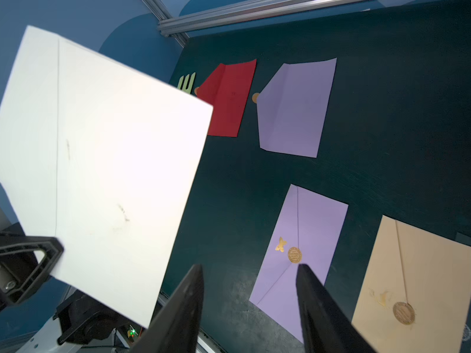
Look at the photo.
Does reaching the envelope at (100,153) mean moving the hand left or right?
left
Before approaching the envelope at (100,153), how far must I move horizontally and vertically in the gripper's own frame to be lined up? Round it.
5 inches left; 1 inch up
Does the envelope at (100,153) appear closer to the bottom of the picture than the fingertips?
no
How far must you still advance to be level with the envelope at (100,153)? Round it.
~3 inches
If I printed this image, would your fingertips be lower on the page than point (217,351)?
no
